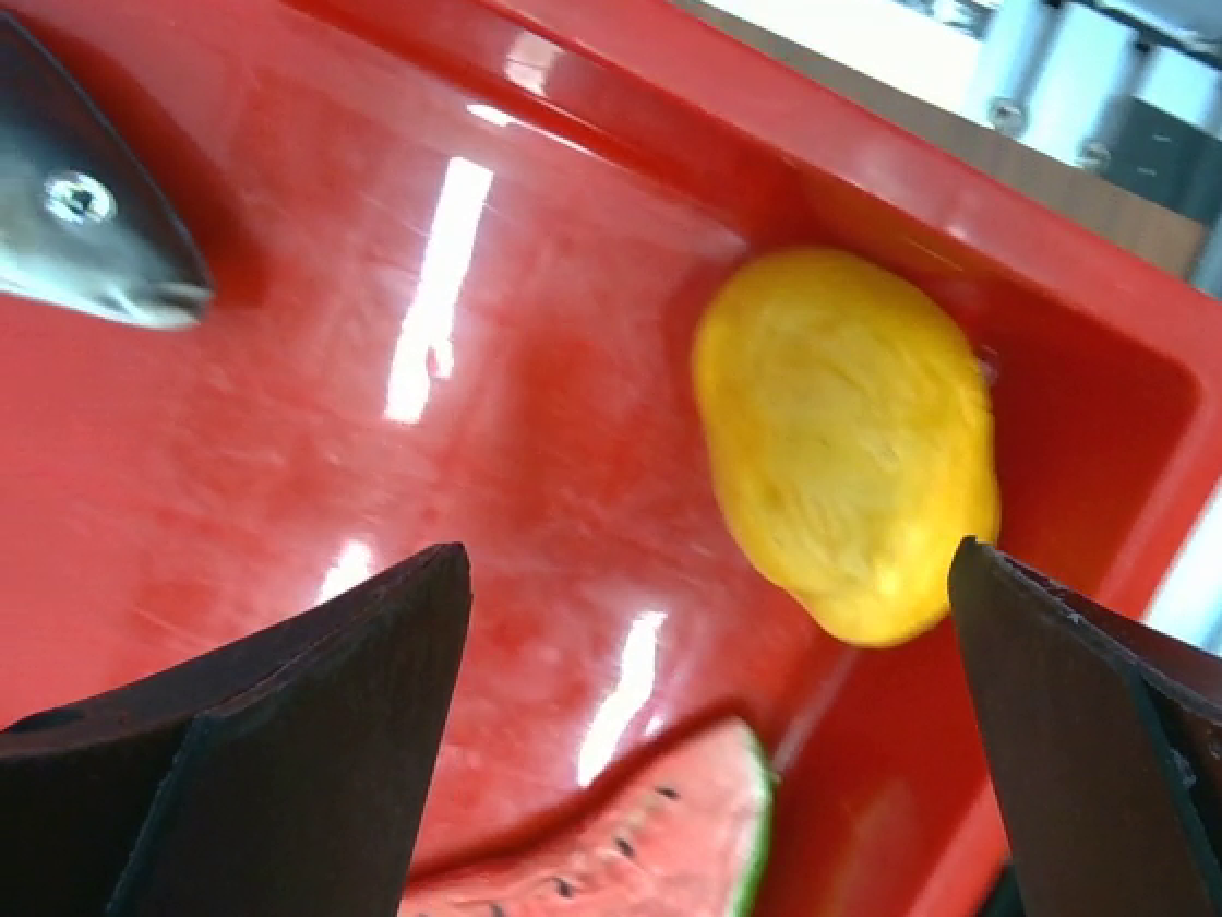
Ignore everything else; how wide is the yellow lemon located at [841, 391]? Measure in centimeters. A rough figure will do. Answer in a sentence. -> A grasp on the yellow lemon located at [841, 391] requires a jaw opening of about 6 cm.
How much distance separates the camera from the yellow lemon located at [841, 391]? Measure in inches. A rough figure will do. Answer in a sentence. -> The range from the camera to the yellow lemon located at [841, 391] is 7 in.
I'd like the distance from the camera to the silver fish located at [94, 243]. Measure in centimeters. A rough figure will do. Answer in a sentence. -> In this image, the depth of the silver fish located at [94, 243] is roughly 17 cm.
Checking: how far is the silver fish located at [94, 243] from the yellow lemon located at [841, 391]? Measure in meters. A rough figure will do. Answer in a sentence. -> The Euclidean distance from the silver fish located at [94, 243] to the yellow lemon located at [841, 391] measures 0.15 m.
